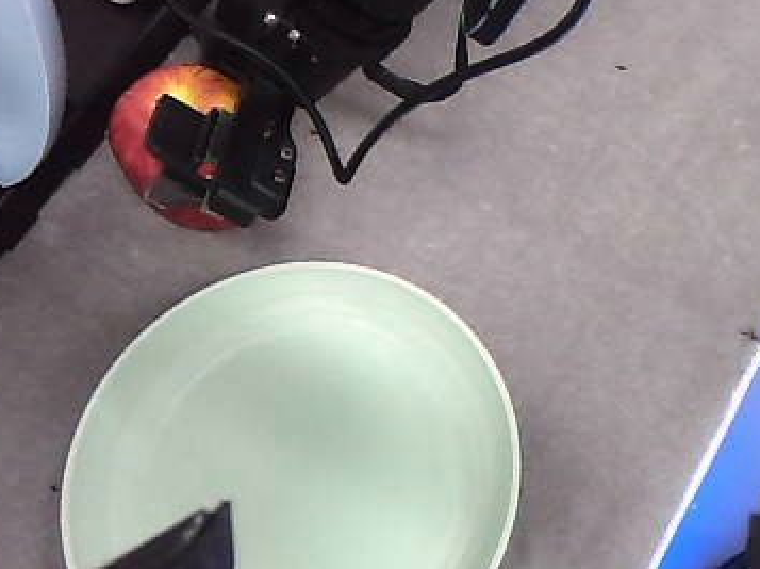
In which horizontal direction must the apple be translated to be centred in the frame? right
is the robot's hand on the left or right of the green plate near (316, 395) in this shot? right
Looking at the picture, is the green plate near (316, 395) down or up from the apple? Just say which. down
